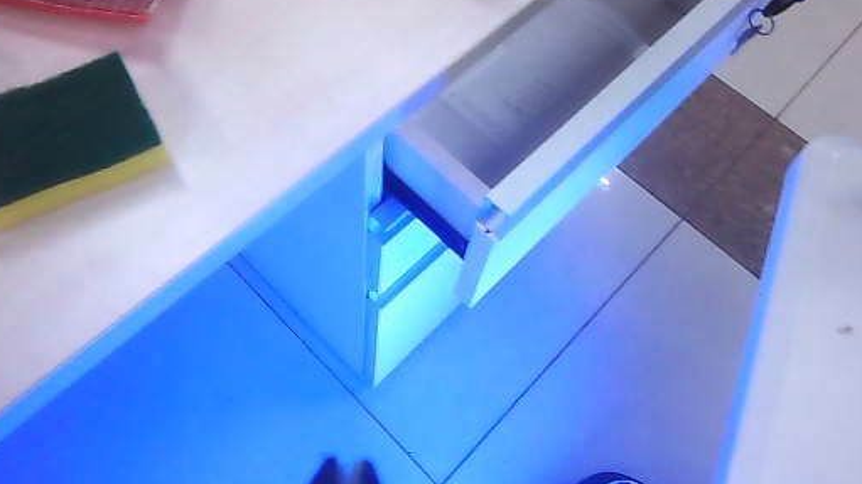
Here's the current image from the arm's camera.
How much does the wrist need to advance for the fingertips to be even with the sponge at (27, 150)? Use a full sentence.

Projected onto the approach axis, the distance from the fingertips to the sponge at (27, 150) comes to 29.4 cm.

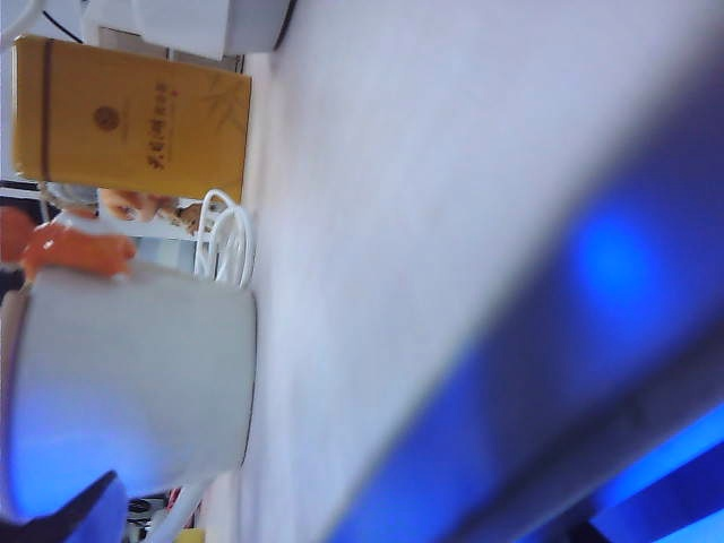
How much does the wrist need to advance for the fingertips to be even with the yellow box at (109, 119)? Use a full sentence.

Projected onto the approach axis, the distance from the fingertips to the yellow box at (109, 119) comes to 24.6 cm.

